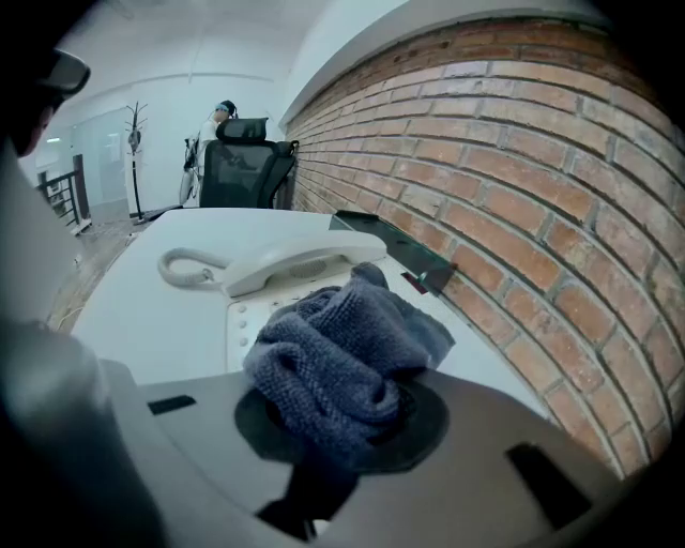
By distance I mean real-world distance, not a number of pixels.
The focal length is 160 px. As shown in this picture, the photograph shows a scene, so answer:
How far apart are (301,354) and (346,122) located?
0.860 m

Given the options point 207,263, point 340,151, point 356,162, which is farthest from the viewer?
point 340,151

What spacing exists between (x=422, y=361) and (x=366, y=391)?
33 mm

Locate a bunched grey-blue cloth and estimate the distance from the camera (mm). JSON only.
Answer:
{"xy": [336, 360], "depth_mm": 68}

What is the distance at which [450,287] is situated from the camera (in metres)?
0.287

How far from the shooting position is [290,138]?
160.9cm

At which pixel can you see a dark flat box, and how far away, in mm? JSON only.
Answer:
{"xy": [391, 244], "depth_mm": 289}

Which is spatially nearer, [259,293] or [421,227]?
[259,293]

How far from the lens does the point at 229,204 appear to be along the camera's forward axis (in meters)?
0.818

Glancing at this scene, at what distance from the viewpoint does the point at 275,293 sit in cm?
16.0

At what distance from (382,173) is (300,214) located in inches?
11.60

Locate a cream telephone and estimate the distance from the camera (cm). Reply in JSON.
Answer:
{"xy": [258, 305], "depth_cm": 14.7}

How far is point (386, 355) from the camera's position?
73 millimetres

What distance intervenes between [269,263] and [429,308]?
164mm

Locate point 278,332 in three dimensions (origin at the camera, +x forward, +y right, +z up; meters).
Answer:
(0.072, -0.032, -0.029)

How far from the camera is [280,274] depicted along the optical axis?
179mm

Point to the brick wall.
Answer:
[515, 193]

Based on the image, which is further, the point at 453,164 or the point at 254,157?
the point at 254,157

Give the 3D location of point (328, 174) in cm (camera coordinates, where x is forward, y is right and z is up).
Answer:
(72.8, -8.3, 48.8)

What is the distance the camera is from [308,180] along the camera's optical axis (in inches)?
38.63

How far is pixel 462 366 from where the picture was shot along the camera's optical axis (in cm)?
18.1
